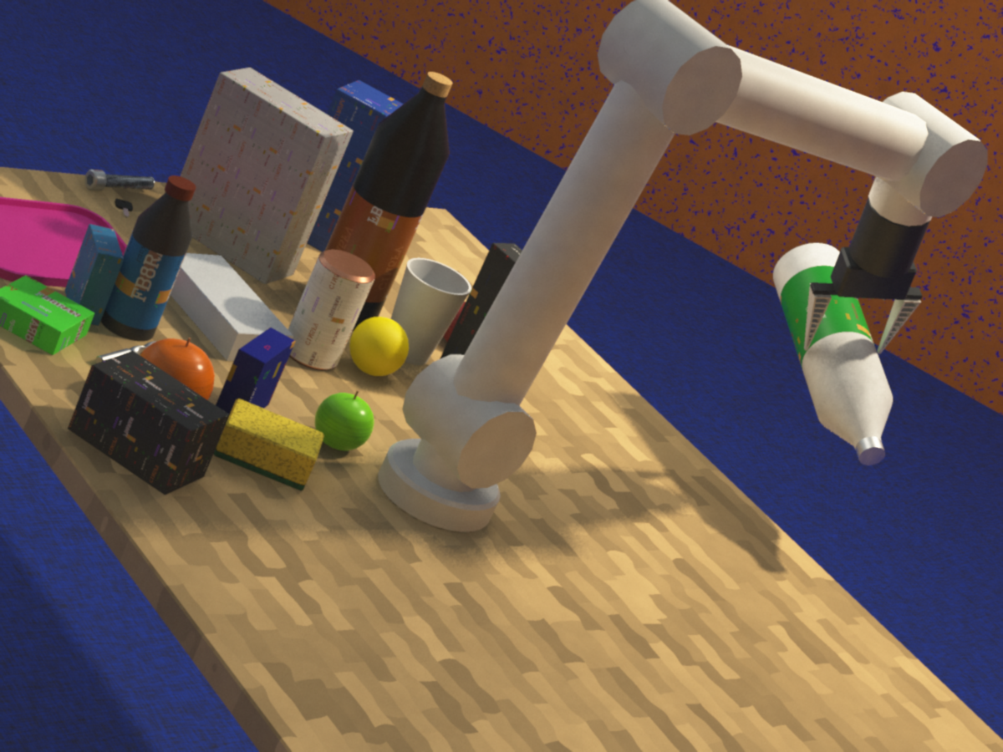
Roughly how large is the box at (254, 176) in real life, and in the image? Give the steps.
Real size ≈ 20.9 cm
Edge pixels: (222, 256), (290, 92)
Size in the image = √((290 - 222)² + (256 - 92)²) = 178 px
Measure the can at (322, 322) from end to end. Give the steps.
Real size ≈ 13.4 cm
Edge pixels: (304, 365), (352, 254)
Size in the image = √((352 - 304)² + (365 - 254)²) = 121 px
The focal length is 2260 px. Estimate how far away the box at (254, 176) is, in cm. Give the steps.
Depth = focal length × real size / size in the image = 2260 × 20.9 / 178 = 265.4 cm
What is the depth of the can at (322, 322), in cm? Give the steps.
Depth = focal length × real size / size in the image = 2260 × 13.4 / 121 = 250.3 cm
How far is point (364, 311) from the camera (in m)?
2.625
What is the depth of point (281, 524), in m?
2.187
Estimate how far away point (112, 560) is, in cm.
339.3
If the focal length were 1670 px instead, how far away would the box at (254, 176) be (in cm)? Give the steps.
Depth = focal length × real size / size in the image = 1670 × 20.9 / 178 = 196.1 cm
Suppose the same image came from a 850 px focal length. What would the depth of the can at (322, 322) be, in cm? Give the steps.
Depth = focal length × real size / size in the image = 850 × 13.4 / 121 = 94.1 cm
